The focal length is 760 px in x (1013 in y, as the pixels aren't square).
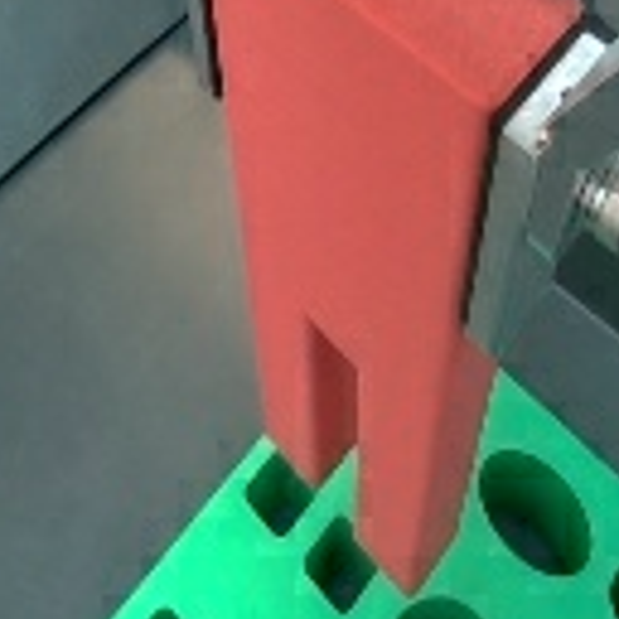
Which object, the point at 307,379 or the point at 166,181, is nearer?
the point at 307,379

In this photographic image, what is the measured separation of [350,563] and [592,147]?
29.6 cm

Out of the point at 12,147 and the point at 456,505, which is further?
the point at 12,147

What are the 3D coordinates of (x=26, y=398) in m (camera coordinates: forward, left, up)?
(0.440, 0.164, -0.039)

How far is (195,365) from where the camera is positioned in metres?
0.444

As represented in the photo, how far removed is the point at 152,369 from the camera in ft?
1.456

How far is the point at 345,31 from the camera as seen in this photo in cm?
11.7

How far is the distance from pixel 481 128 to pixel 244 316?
359 mm

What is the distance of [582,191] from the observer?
11.1cm

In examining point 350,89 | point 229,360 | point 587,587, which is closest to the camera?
point 350,89

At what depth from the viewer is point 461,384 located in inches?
6.14

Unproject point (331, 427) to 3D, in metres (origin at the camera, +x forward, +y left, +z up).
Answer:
(0.228, -0.007, -0.027)

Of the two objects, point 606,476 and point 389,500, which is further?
point 606,476

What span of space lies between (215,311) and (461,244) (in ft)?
1.141

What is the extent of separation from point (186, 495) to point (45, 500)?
7.7cm

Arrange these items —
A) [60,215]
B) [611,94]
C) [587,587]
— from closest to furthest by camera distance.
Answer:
[611,94] → [587,587] → [60,215]

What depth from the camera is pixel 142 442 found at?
423 mm

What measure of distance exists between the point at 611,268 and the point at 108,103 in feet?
1.147

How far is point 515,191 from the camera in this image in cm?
10.7

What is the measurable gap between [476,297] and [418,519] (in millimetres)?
73

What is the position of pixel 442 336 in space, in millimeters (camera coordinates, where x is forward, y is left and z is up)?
(139, -25, -4)

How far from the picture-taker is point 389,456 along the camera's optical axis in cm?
18.3

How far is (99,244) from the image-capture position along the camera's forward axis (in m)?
0.488
